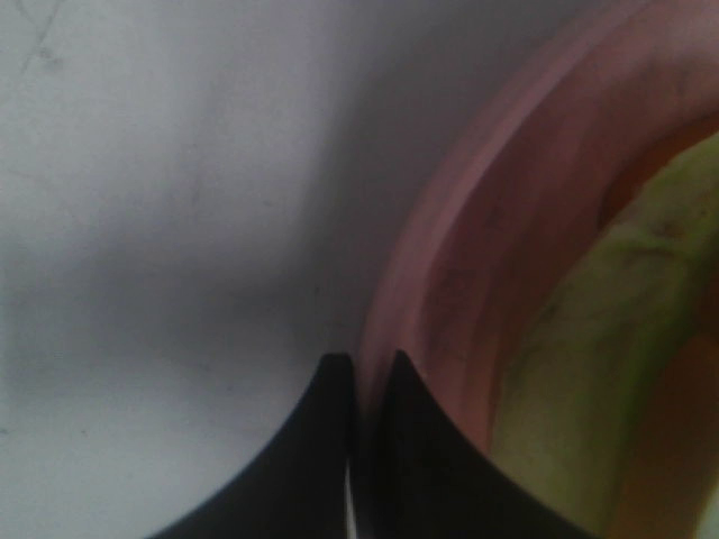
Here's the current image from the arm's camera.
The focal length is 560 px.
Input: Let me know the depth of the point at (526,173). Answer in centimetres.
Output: approx. 11.2 cm
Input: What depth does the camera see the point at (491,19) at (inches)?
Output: approx. 4.6 in
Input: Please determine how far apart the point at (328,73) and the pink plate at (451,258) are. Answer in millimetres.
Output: approx. 44 mm
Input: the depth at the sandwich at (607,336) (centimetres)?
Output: approx. 11.3 cm
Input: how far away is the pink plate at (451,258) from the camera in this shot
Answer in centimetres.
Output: approx. 11.4 cm
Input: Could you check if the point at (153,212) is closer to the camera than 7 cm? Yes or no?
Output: no
